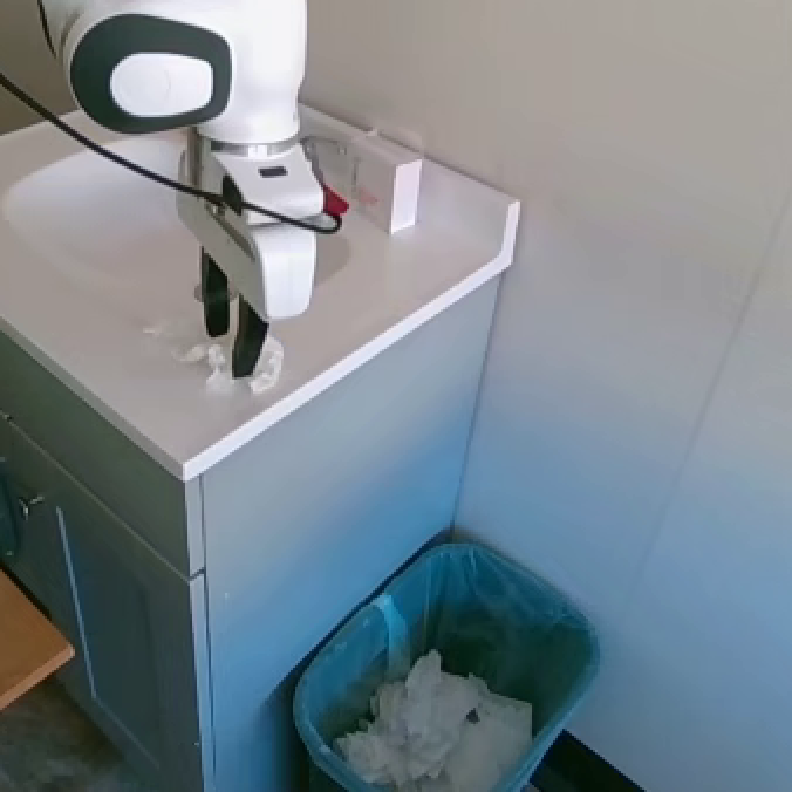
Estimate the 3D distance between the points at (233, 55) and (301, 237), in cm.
13.9
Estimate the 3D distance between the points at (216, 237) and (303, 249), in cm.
10.6
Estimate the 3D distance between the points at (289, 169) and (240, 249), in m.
0.08
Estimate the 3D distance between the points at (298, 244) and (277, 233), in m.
0.02
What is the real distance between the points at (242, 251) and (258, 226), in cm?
4.9
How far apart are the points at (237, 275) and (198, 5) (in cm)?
21.1
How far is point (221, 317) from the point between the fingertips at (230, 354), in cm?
3.8
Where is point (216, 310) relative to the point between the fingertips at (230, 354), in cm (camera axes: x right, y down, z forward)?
-1.4, -4.0, 0.9
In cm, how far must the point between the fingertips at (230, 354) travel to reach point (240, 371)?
4.4
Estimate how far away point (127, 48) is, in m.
0.60
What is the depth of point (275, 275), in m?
0.67
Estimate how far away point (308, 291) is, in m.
0.69
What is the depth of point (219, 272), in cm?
81.1
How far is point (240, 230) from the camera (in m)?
0.71
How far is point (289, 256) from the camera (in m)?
0.67
